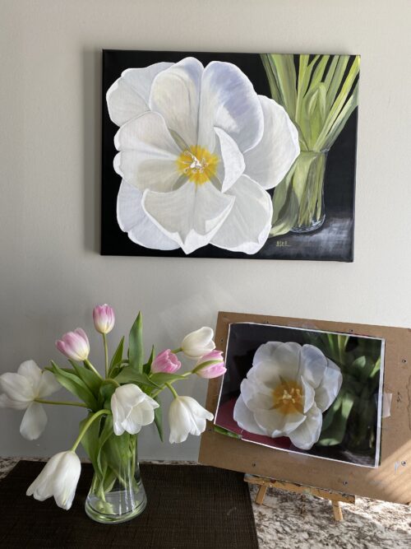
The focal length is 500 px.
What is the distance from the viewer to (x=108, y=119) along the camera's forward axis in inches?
45.2

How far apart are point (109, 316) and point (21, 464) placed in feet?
1.45

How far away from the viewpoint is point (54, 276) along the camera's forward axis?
1203 mm

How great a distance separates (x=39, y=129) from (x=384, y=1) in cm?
84

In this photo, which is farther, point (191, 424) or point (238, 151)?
point (238, 151)

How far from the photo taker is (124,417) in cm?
86

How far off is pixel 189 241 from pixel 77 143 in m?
0.35

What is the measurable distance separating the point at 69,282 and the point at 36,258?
0.10m

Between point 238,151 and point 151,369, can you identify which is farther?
point 238,151

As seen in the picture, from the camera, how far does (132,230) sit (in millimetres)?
1162

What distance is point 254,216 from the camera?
3.79 ft

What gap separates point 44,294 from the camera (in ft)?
3.96

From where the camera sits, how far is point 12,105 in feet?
3.83

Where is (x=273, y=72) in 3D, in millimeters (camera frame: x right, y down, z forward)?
(152, -453, 1129)

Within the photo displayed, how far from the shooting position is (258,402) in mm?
1079

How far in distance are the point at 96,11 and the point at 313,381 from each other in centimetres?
95

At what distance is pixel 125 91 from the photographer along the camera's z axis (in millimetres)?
1138

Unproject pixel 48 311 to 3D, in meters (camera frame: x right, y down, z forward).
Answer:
(-0.38, 0.09, 1.21)

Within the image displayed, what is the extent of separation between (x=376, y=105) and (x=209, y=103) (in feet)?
1.25

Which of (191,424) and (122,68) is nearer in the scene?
(191,424)

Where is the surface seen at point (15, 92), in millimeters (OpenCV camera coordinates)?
(-439, -419, 1164)
